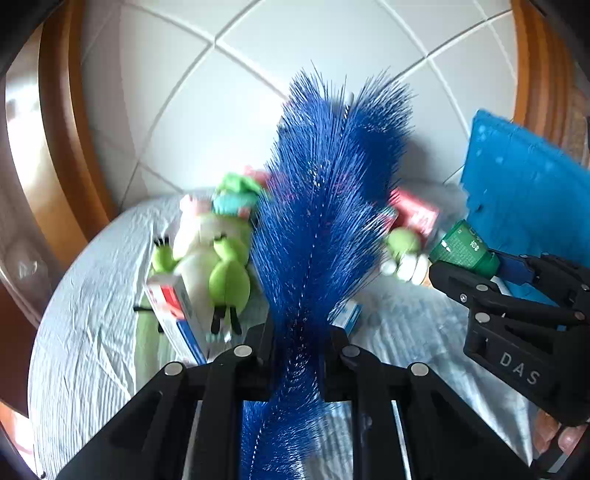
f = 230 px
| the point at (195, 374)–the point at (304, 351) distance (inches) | 1.8 |
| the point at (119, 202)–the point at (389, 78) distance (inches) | 36.5 |
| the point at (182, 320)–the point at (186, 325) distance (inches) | 0.3 |
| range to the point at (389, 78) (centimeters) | 43.9 |
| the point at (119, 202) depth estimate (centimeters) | 60.9 |
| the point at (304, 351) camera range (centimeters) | 9.2 |
